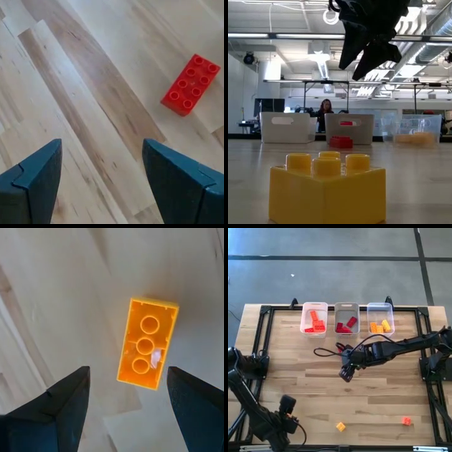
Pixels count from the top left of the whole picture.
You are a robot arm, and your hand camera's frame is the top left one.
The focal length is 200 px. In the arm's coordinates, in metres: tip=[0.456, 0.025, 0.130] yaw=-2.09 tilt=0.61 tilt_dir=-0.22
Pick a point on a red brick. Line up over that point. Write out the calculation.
Red brick: pixel (190, 85)
Spot straight below the gripper: (118, 152)
Offset right in the picture ~ 0.082 m
Offset up in the picture ~ 0.071 m
Picture right, in the arm's axes = (cos(yaw), sin(yaw)) = (cos(-2.09), sin(-2.09)) = (-0.496, -0.868)
Picture up, in the arm's axes = (-sin(yaw), cos(yaw)) = (0.868, -0.496)
Move = offset right * picture right + offset up * picture up = 0.082 * (-0.496, -0.868) + 0.071 * (0.868, -0.496) = (0.021, -0.106) m
New position = tip + move = (0.456, 0.025) + (0.021, -0.106) = (0.477, -0.081) m
Length of the move = sqrt(0.021**2 + (-0.106)**2) = 0.108 m
Lined up before the move (within 0.02 m)? 0.108 >= 0.02, so no
